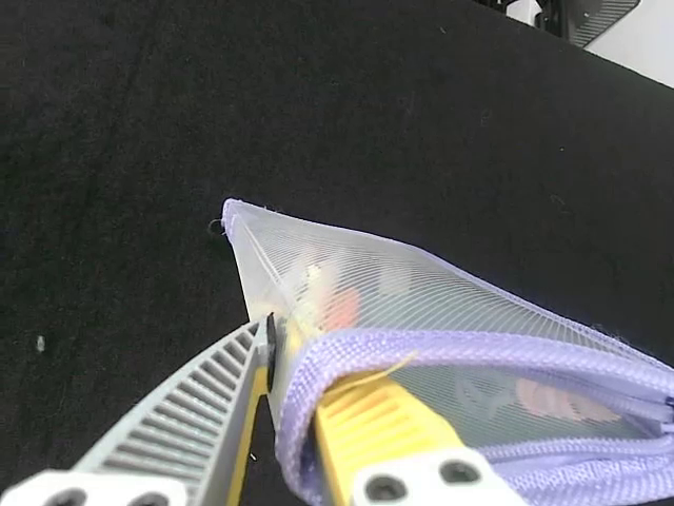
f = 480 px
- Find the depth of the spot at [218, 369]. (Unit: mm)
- 111mm
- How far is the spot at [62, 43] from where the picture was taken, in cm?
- 29.7cm
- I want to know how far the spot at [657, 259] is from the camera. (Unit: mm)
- 373mm
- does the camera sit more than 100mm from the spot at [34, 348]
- Yes
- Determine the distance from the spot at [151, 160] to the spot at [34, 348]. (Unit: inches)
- 4.8in
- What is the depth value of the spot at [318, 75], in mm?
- 339mm
